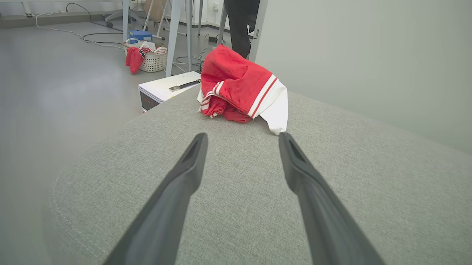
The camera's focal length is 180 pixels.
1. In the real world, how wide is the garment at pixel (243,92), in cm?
10.4 cm
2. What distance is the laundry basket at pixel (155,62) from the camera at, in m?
1.239 m
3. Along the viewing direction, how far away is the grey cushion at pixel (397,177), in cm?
26.7 cm
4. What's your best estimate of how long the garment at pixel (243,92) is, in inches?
6.9 in
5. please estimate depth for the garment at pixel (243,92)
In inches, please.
11.6 in
